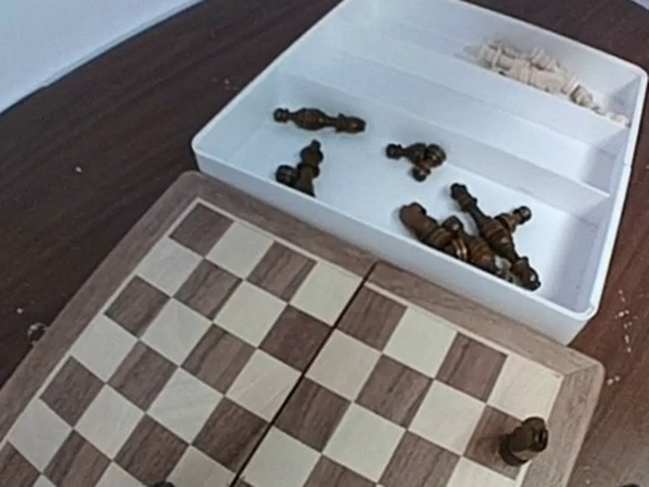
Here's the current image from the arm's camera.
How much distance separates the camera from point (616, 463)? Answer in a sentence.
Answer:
I'd estimate 24.9 cm.
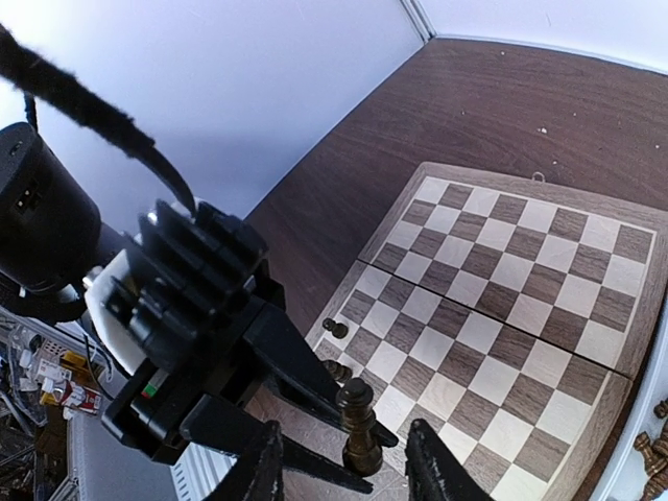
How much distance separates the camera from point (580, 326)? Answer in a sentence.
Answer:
I'd estimate 21.5 cm.
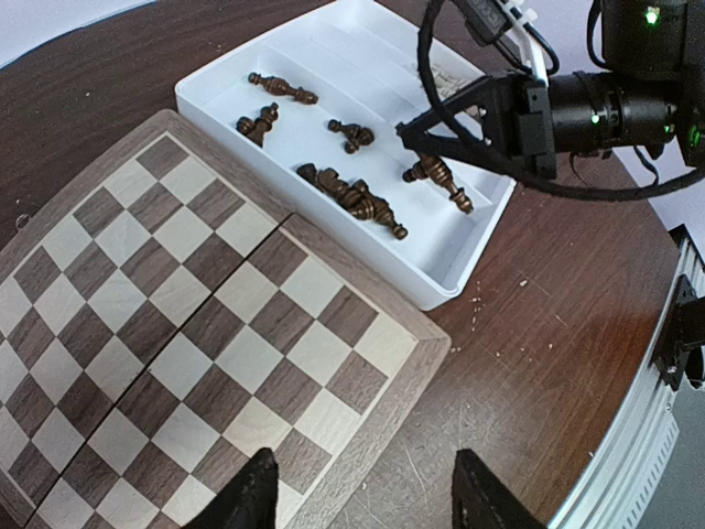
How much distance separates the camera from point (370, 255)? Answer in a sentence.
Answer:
I'd estimate 25.6 cm.
